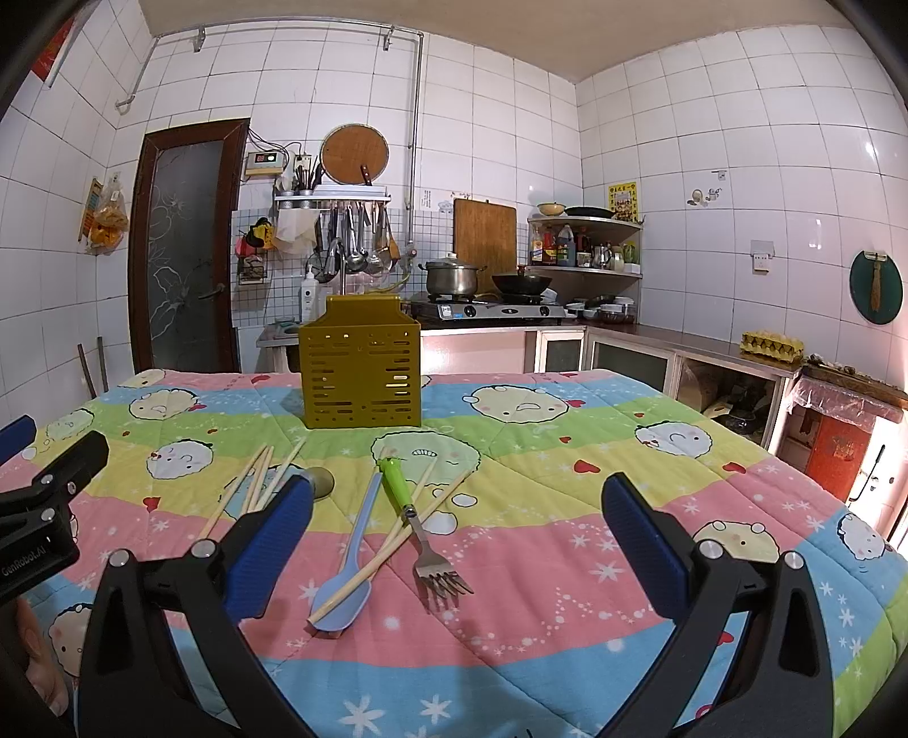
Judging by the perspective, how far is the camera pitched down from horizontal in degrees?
15
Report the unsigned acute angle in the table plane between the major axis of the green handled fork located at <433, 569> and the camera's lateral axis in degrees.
66
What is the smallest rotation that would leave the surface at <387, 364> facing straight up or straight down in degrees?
88
